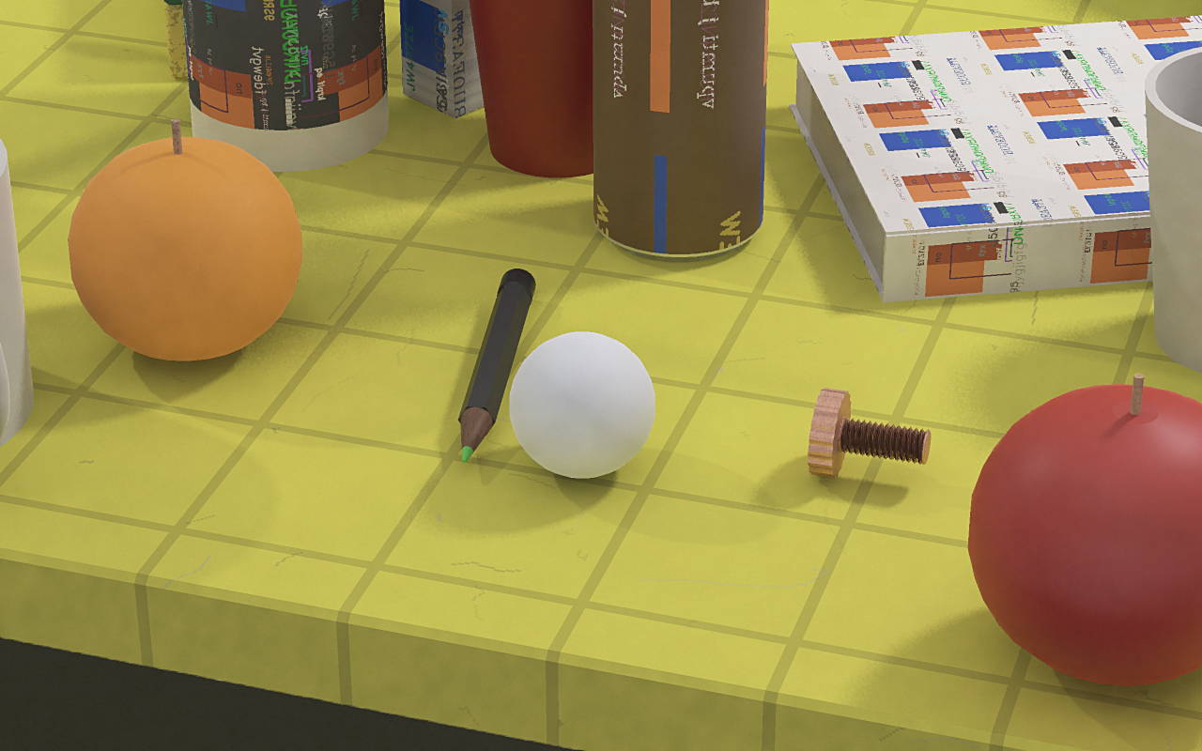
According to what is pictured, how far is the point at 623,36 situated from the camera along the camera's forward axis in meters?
0.916

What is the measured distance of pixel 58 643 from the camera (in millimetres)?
826

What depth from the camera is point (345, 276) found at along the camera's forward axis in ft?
3.101

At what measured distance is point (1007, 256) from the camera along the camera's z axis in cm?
92.9

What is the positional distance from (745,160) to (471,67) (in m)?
0.135

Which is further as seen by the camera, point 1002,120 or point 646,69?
point 1002,120

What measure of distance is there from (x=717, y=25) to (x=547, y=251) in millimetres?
96

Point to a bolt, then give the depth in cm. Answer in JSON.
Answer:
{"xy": [856, 436], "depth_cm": 83.8}

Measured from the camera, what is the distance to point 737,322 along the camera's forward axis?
3.019 ft

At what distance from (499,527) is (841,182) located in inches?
8.44

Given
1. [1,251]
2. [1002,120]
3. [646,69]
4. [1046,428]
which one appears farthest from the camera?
[1002,120]

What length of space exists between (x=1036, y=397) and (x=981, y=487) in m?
0.136

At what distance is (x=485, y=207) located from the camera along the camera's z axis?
0.984 metres

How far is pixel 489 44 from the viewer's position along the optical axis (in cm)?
98.4

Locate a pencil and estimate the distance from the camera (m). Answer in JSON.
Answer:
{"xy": [495, 359], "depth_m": 0.882}

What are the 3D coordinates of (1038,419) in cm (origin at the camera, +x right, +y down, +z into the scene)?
(10.6, 1.1, 75.0)

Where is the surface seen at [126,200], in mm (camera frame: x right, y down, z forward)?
(-133, -49, 868)

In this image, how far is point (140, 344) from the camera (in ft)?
2.890
